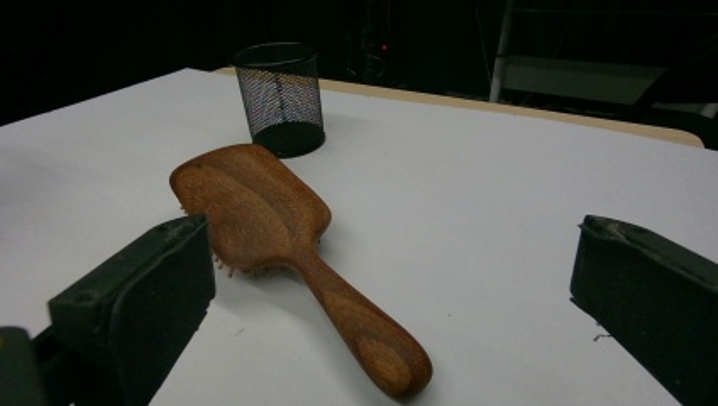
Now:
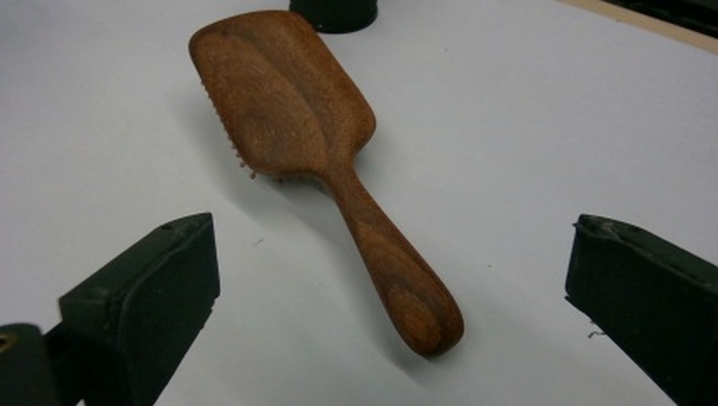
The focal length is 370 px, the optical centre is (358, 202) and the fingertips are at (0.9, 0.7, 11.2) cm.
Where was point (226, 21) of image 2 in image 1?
[199, 157]
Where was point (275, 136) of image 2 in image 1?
[246, 235]
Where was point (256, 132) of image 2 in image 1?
[230, 235]
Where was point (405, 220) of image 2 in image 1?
[369, 290]
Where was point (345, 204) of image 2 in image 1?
[312, 279]
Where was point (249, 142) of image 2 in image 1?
[225, 244]
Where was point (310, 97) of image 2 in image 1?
[273, 201]
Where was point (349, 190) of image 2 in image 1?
[314, 267]
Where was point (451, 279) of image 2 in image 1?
[414, 328]
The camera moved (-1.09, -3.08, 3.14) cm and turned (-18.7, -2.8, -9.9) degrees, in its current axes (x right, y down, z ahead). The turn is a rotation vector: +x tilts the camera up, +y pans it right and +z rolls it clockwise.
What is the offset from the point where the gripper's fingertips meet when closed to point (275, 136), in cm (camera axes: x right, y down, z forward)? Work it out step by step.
In image 1: (246, 235)
Lens distortion: small
Without the rotation = (246, 235) rotated by (18.7, 2.8, 9.9) degrees = (269, 95)
Disparity in y = 95 - 136 = -41 px
Pixels from centre = 95 - 202 = -107 px
Depth = (focal length * move down - pixels from centre * move ahead) / disparity = (370 * (-3.08) - (-107) * 3.14) / (-41) = (-1139.6 - (-335.98)) / (-41) = -803.62 / (-41) = 19.6 cm
Right of the camera = (x - centre x) * depth / focal length = (275 - 358) * 19.6 / 370 = -4.4 cm
Down from the camera = (y - centre y) * depth / focal length = (136 - 202) * 19.6 / 370 = -3.5 cm
From the fingertips = (right, down, depth) - fingertips = (-4.4, -3.5, 19.6) - (0.9, 0.7, 11.2) = (-5.3, -4.2, 8.4) cm
Between the fingers? no
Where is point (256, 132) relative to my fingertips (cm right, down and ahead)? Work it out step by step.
In image 1: (230, 235)
Lens distortion: small
Without the rotation = (230, 235) rotated by (18.7, 2.8, 9.9) degrees = (253, 92)
Disparity in y = 92 - 132 = -40 px
Pixels from centre = 92 - 202 = -110 px
Depth = (focal length * move down - pixels from centre * move ahead) / disparity = (370 * (-3.08) - (-110) * 3.14) / (-40) = (-1139.6 - (-345.4)) / (-40) = -794.2 / (-40) = 19.9 cm
Right of the camera = (x - centre x) * depth / focal length = (256 - 358) * 19.9 / 370 = -5.5 cm
Down from the camera = (y - centre y) * depth / focal length = (132 - 202) * 19.9 / 370 = -3.8 cm
From the fingertips = (right, down, depth) - fingertips = (-5.5, -3.8, 19.9) - (0.9, 0.7, 11.2) = (-6.4, -4.5, 8.7) cm
Between the fingers? no
